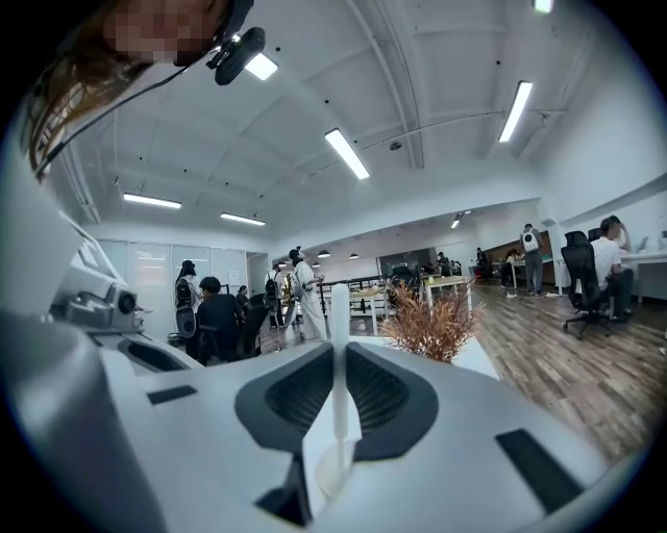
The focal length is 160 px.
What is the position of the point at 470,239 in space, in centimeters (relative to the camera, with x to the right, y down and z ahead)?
(440.9, -82.4, 425.4)

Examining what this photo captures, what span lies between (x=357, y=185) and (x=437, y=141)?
83.86 inches

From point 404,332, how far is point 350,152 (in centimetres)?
234.3

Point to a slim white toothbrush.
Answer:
(339, 312)

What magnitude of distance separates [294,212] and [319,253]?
1.58 metres

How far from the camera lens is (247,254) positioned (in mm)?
4762

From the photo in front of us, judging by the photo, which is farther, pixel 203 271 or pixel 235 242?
pixel 235 242

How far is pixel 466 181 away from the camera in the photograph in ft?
8.69

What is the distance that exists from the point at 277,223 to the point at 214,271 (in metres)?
2.59

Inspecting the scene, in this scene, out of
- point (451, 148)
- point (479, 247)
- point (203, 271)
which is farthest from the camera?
point (479, 247)

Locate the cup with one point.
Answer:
(329,481)

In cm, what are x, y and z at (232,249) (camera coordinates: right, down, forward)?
(-311.7, -46.7, 421.9)

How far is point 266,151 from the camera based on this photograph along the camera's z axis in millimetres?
2529

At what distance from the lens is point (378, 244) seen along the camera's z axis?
207.76 inches

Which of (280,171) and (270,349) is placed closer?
(270,349)

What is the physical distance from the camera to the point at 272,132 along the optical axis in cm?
218.3

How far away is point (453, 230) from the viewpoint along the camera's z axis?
452.8 cm

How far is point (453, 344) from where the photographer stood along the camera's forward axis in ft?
0.72

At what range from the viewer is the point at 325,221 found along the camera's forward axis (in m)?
4.32
